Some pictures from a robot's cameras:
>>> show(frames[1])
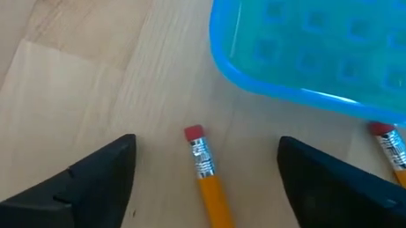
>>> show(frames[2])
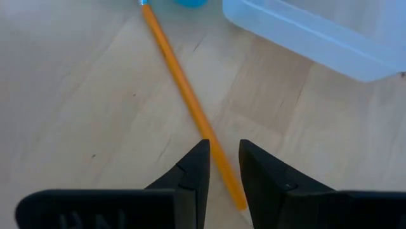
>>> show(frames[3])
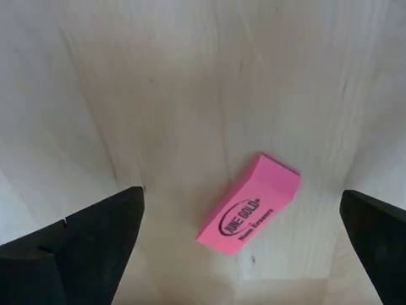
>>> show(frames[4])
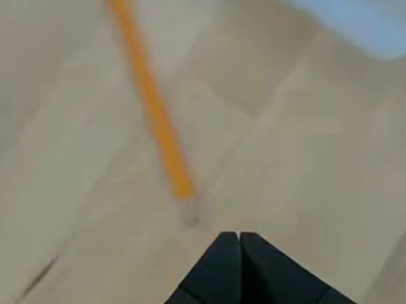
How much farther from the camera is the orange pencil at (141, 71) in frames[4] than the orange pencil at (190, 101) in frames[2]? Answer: 0.079 m.
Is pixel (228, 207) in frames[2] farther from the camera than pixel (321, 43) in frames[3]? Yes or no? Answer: Yes.
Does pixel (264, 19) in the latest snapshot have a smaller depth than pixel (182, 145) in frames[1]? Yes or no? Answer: No.
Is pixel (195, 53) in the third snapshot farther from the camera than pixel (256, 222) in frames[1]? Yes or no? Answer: No.
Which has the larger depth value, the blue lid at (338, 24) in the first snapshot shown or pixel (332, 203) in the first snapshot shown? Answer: The blue lid at (338, 24) in the first snapshot shown.
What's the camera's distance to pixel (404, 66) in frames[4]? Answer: ~0.234 m.
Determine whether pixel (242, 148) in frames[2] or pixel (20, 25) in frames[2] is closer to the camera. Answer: Pixel (242, 148) in frames[2].
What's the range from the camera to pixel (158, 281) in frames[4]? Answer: ~0.206 m.
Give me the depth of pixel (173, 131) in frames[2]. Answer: ~0.137 m.
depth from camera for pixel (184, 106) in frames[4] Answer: ~0.219 m.
